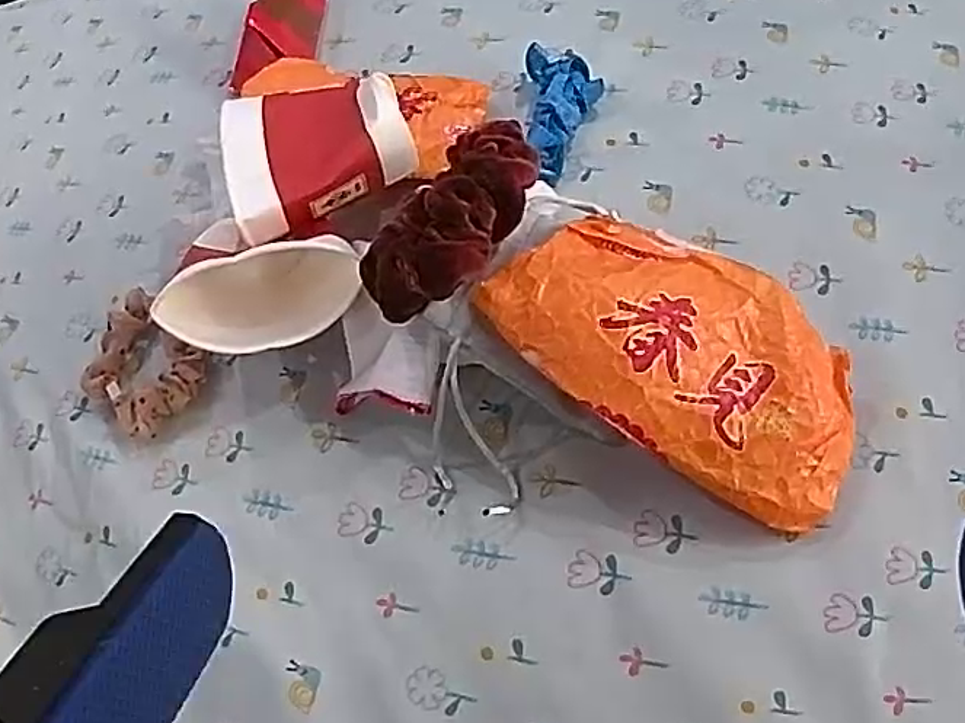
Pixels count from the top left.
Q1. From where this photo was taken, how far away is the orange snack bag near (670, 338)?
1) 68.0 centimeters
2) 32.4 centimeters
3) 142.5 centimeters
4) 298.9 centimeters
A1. 2

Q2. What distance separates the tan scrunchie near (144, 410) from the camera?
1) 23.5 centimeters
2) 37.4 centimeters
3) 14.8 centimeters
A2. 2

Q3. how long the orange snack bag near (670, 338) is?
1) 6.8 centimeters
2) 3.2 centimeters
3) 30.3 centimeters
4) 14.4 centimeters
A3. 4

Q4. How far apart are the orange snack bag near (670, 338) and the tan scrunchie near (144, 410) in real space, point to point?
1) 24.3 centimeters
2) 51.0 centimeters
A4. 1

